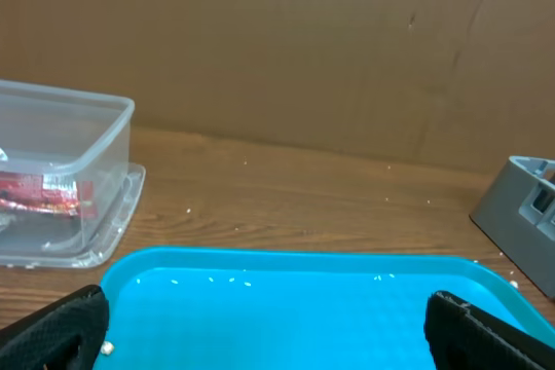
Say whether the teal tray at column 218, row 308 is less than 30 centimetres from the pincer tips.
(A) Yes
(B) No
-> (A)
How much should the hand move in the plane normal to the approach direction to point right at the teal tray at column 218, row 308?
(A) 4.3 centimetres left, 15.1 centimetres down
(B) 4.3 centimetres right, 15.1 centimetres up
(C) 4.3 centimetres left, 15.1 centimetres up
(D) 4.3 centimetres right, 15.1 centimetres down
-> (A)
